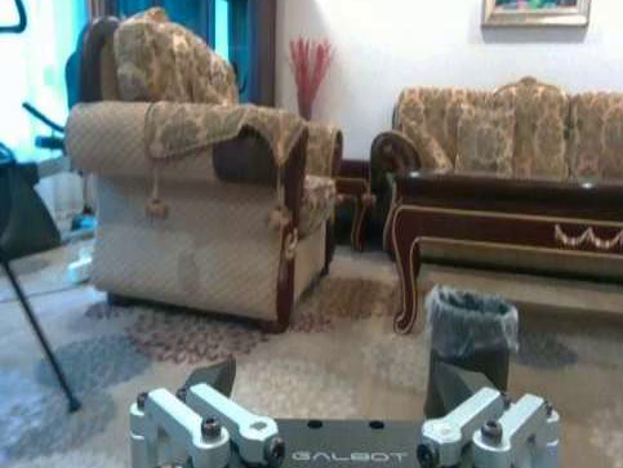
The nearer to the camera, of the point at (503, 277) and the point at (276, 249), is the point at (276, 249).
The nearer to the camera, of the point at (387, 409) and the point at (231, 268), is the point at (387, 409).
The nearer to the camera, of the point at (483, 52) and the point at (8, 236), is the point at (8, 236).
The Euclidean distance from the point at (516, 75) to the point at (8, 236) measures 3.63 meters.
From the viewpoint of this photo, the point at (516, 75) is 3.33 meters away.
